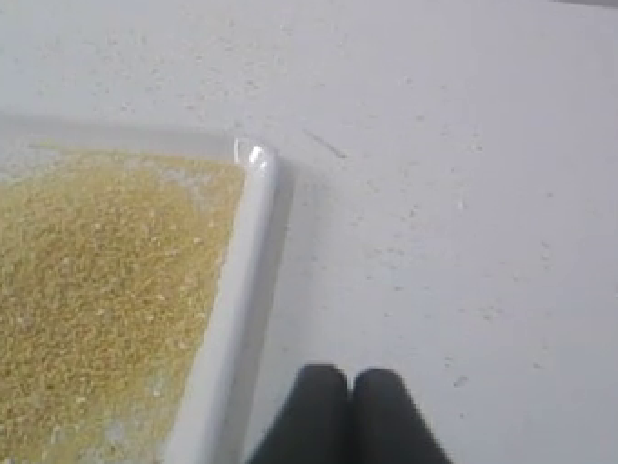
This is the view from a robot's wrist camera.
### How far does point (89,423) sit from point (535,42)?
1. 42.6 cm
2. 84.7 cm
1.

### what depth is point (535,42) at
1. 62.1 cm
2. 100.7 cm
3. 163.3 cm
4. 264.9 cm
1.

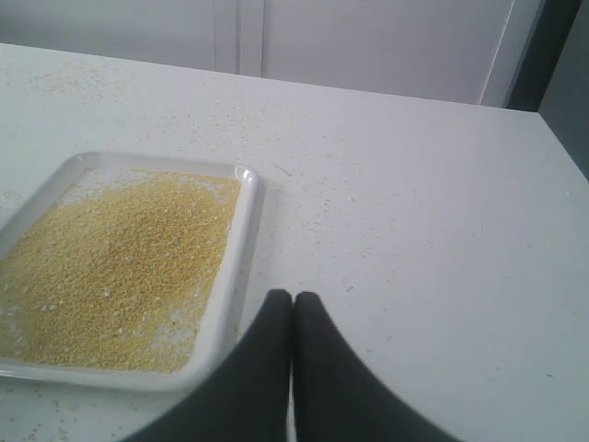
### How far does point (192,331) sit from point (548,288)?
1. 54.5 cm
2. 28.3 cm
2.

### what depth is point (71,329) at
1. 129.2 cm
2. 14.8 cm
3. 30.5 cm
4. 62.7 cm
3.

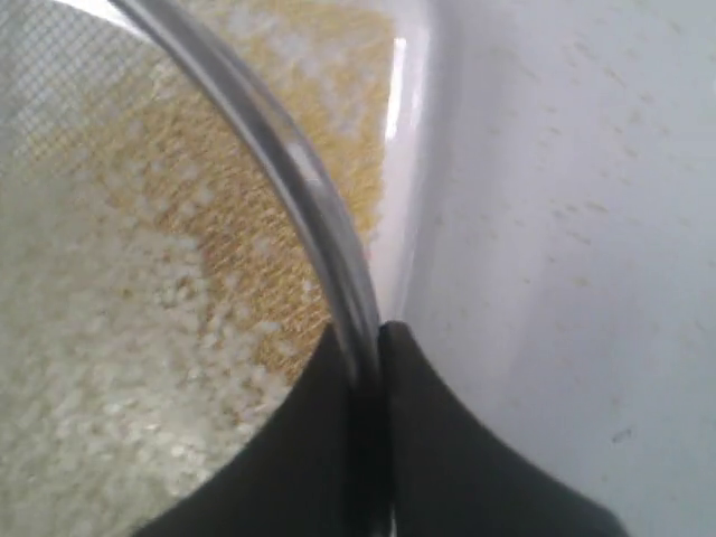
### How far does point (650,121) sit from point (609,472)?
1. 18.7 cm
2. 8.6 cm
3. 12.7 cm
3.

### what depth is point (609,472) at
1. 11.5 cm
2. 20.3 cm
2.

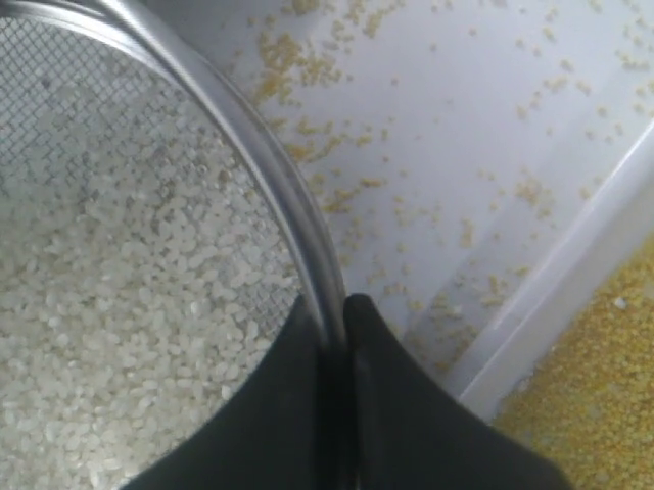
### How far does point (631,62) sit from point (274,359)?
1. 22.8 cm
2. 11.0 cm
2.

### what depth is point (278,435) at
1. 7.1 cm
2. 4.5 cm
1.

